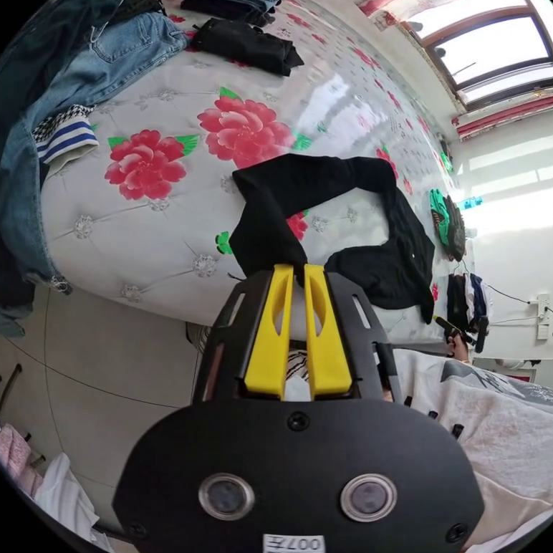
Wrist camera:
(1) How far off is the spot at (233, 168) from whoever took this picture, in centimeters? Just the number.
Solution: 33.6
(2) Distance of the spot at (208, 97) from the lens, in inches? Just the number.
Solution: 12.3
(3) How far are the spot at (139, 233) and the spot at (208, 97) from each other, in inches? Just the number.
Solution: 12.7
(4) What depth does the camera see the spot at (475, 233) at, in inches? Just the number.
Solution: 47.0
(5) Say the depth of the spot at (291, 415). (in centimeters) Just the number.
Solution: 5.1
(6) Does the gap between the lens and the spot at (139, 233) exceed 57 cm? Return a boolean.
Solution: false
